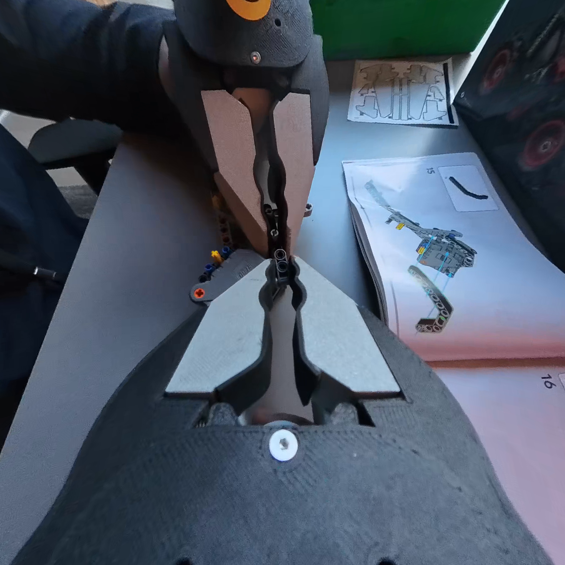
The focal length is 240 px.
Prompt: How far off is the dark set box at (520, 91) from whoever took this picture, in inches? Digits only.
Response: 7.3

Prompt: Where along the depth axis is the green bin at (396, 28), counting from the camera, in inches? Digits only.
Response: 10.5

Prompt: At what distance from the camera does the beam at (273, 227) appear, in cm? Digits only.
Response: 16.1

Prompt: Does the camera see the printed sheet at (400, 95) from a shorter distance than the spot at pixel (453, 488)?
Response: no

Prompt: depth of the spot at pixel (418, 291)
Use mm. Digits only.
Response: 144

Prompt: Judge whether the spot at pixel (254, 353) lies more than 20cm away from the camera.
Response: no

